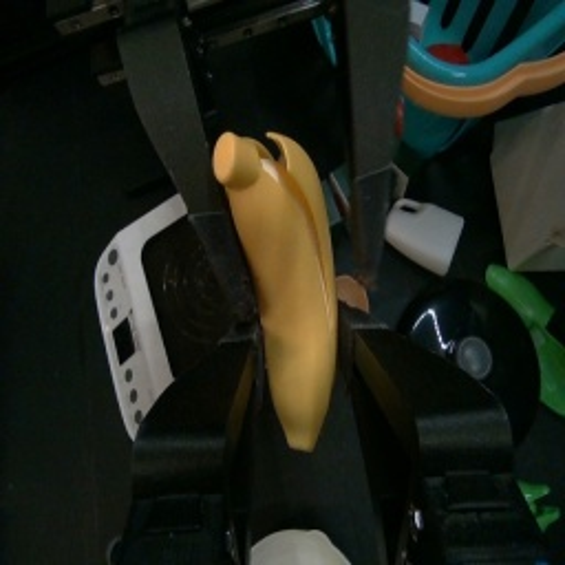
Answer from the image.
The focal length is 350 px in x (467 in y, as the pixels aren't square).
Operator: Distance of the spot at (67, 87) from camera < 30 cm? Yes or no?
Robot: No.
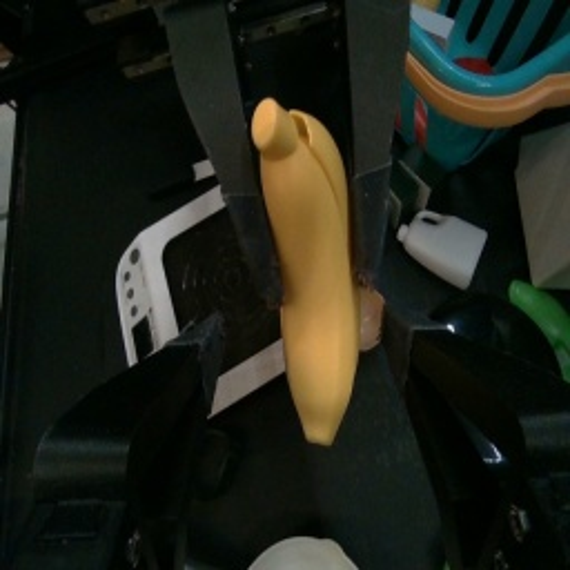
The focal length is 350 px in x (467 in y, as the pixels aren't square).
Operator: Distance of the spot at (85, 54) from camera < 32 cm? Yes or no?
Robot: No.
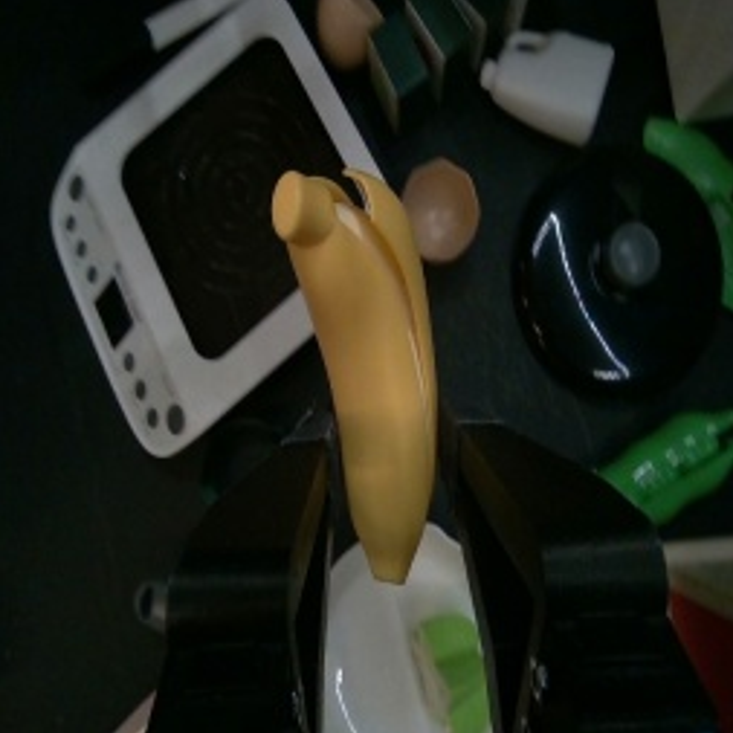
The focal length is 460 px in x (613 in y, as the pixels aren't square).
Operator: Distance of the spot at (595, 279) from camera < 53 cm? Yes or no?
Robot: Yes.
